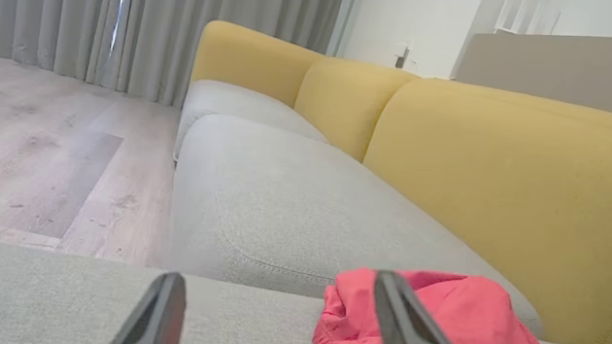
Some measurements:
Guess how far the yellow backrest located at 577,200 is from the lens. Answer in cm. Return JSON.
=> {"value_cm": 83.5}
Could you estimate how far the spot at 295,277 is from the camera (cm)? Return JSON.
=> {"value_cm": 59.4}
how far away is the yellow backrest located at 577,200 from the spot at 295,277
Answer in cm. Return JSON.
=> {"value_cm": 54.0}
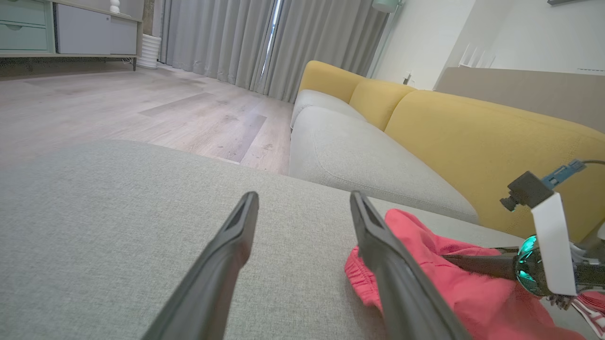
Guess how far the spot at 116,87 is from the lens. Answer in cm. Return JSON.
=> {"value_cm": 172.5}
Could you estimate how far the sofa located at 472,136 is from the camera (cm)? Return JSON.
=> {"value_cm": 87.1}
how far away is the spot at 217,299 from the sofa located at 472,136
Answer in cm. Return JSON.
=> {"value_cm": 107.5}
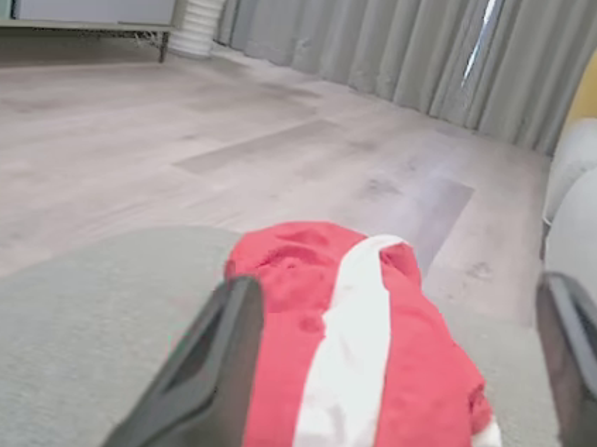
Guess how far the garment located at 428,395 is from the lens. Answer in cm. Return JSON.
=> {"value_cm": 30.0}
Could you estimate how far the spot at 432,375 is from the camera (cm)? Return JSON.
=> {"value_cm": 31.0}
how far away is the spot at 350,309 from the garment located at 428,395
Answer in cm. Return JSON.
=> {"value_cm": 7.2}
